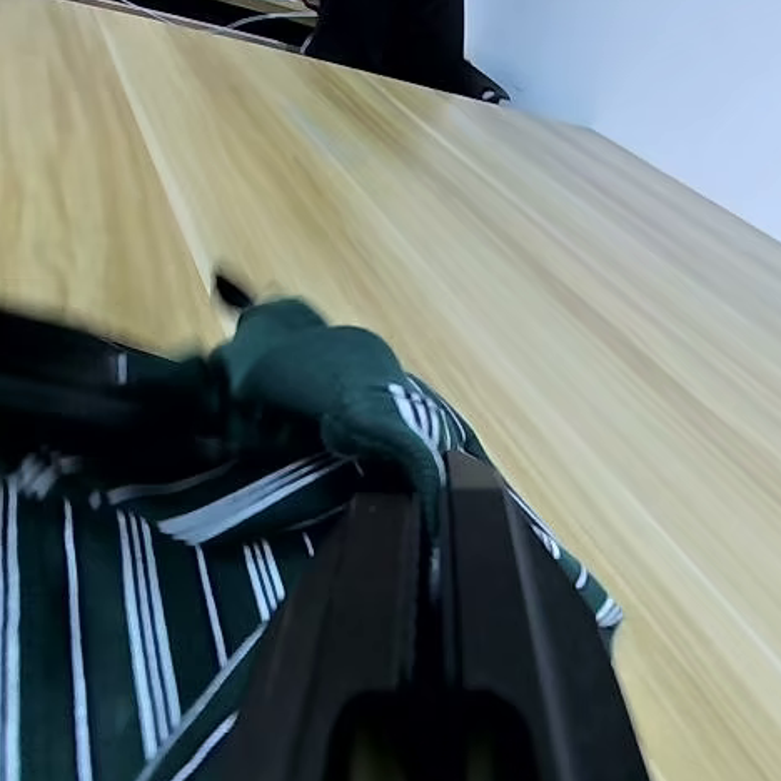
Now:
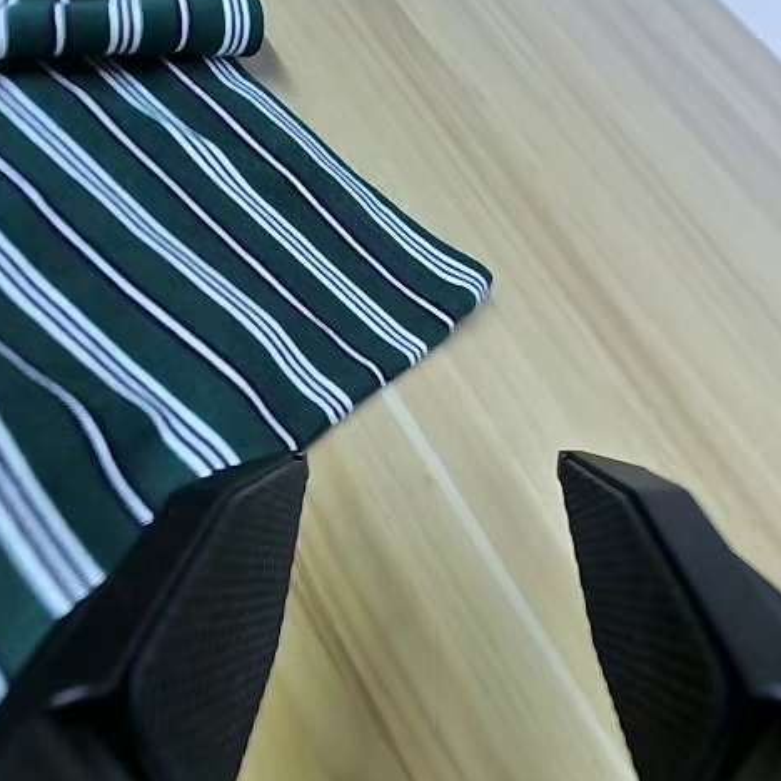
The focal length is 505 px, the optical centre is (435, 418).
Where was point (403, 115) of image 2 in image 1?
[758, 489]
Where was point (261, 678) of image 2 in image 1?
on the gripper
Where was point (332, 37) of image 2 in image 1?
[677, 425]
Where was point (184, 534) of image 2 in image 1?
on the gripper
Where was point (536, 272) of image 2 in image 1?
out of view
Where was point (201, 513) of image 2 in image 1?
on the gripper
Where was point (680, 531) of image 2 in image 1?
on the gripper
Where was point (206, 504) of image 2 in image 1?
on the gripper
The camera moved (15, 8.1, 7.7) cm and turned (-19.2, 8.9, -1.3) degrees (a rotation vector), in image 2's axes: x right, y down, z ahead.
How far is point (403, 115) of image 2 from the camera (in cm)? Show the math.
In image 1: (758, 489)
Lens distortion: small
Without the rotation = (758, 489) rotated by (19.2, -8.9, 1.3) degrees = (658, 325)
Parallax in x = 658 - 403 = 255 px
Pixels from centre = 658 - 435 = 223 px
Depth = (focal length * move right - pixels from centre * move ahead) / parallax = (505 * 15 - 223 * 7.7) / 255 = (7575 - 1717.1) / 255 = 5857.9 / 255 = 23.0 cm
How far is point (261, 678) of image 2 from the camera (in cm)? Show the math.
In image 1: it moves with the camera, so can't triangulate
Depth ≈ 8.0 cm
